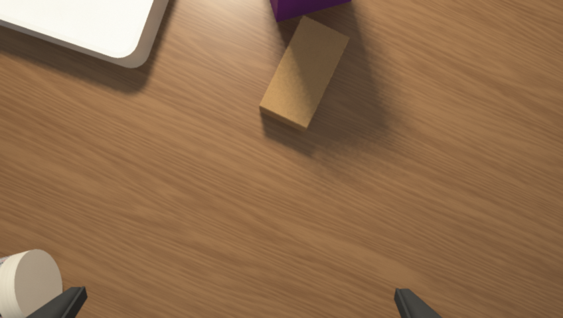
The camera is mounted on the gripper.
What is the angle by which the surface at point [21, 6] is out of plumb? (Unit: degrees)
90
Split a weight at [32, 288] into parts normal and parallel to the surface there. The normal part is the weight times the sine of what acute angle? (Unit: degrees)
0
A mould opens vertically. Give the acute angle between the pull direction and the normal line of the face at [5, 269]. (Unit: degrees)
45
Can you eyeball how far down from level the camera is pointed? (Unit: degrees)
87
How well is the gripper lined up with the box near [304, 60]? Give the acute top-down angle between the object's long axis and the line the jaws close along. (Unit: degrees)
65
